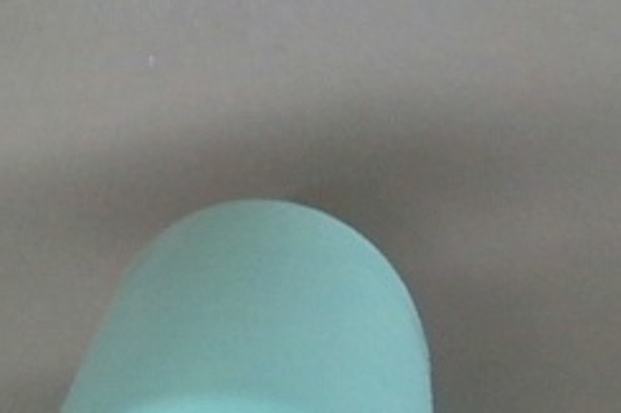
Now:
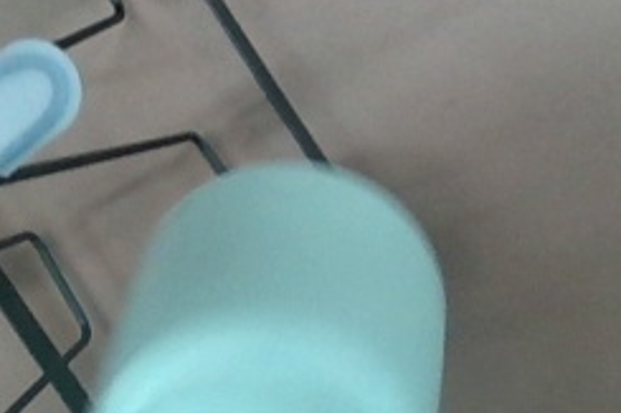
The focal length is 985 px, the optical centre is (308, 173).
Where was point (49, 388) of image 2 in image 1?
out of view
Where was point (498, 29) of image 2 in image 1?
out of view
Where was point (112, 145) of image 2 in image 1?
out of view
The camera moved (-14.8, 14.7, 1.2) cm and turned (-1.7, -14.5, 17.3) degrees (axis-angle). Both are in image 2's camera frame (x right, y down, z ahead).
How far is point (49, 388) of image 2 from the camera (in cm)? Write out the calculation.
Same point in image 1: out of view, so can't triangulate
Depth by eye ≈ 37.5 cm
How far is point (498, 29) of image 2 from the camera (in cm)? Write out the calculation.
Same point in image 1: out of view, so can't triangulate
Depth by eye ≈ 31.4 cm
